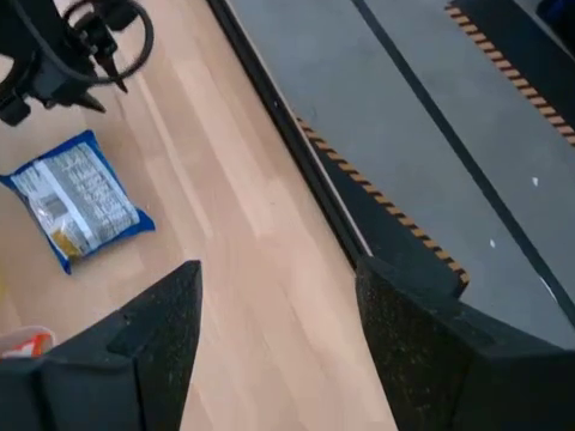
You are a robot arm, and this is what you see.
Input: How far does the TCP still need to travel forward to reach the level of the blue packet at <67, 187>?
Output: 31.8 cm more.
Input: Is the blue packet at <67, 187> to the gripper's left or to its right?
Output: Left.
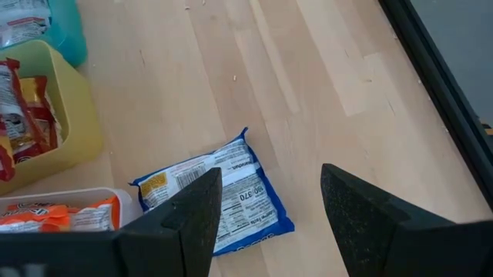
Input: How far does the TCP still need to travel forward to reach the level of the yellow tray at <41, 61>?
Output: 19.1 cm more.
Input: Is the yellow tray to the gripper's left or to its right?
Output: Left.
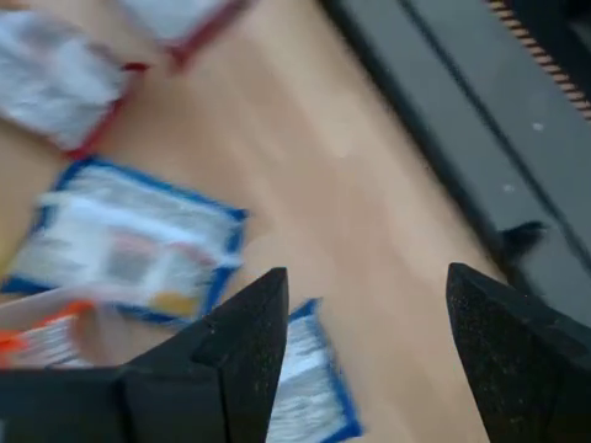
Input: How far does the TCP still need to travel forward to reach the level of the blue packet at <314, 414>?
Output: 13.3 cm more.
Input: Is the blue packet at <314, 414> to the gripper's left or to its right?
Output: Left.
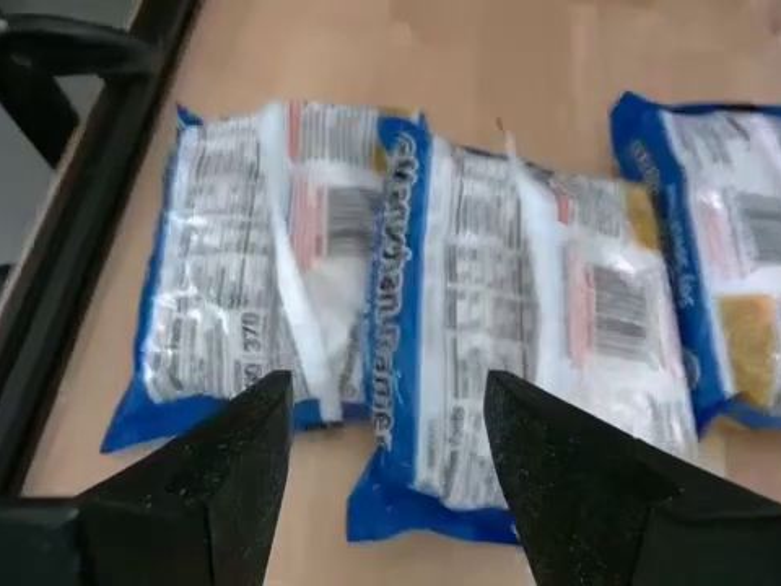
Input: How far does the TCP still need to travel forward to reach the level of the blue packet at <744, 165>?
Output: 10.0 cm more.
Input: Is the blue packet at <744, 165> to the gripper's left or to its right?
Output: Right.
